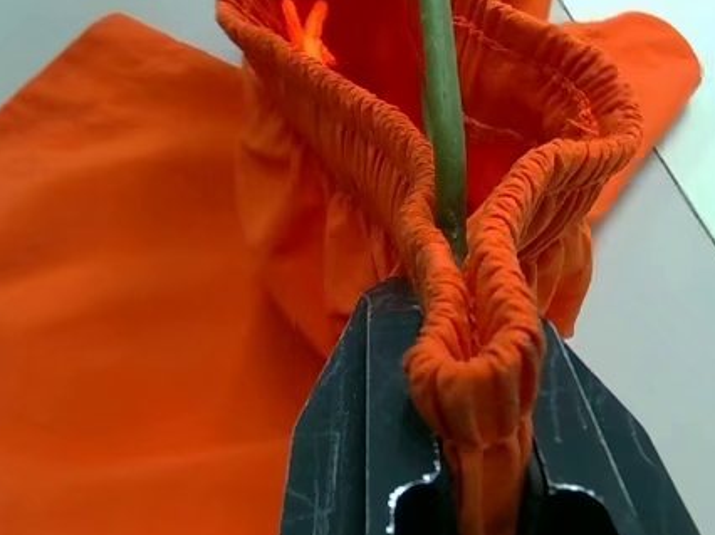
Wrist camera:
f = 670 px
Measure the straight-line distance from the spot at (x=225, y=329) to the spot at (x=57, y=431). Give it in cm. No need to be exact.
approx. 6 centimetres
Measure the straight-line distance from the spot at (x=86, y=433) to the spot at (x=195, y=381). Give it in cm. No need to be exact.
approx. 3 centimetres
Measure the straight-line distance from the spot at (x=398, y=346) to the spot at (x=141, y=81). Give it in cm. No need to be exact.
approx. 23 centimetres
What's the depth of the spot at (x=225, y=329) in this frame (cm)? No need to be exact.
approx. 22 centimetres
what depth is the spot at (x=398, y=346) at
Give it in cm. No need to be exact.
approx. 7 centimetres
